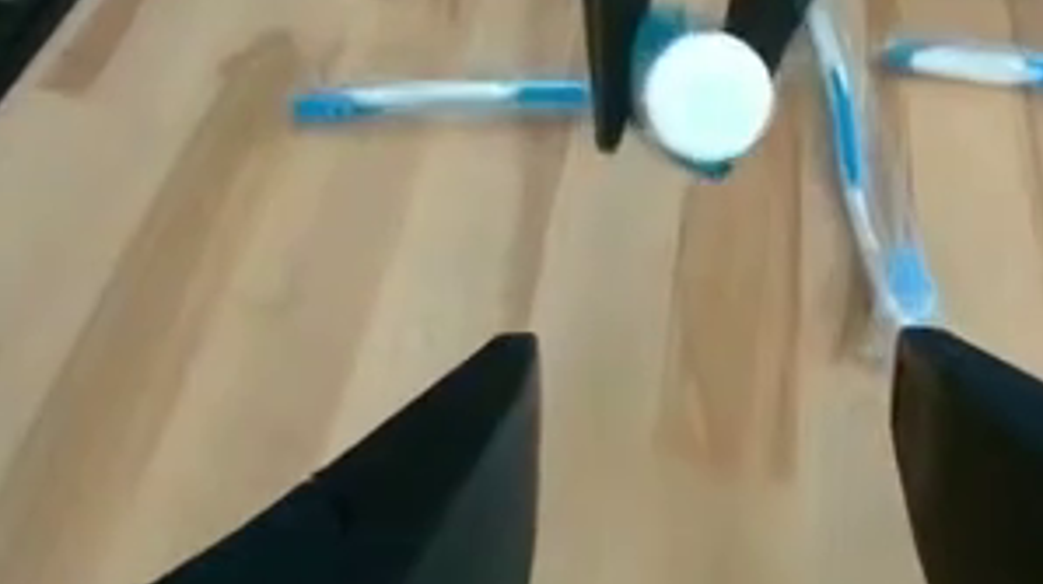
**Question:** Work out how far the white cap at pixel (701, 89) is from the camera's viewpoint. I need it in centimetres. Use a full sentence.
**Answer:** The range from the camera to the white cap at pixel (701, 89) is 19.8 cm.

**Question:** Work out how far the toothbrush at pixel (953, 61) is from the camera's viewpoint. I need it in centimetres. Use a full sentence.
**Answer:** The range from the camera to the toothbrush at pixel (953, 61) is 48.3 cm.

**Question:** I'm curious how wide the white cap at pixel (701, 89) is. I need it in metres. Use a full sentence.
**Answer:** From the image, the width of the white cap at pixel (701, 89) is estimated at 0.023 m.

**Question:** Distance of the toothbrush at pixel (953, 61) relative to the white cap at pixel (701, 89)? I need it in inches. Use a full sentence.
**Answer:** The straight-line distance between the white cap at pixel (701, 89) and the toothbrush at pixel (953, 61) is 12.3 in.

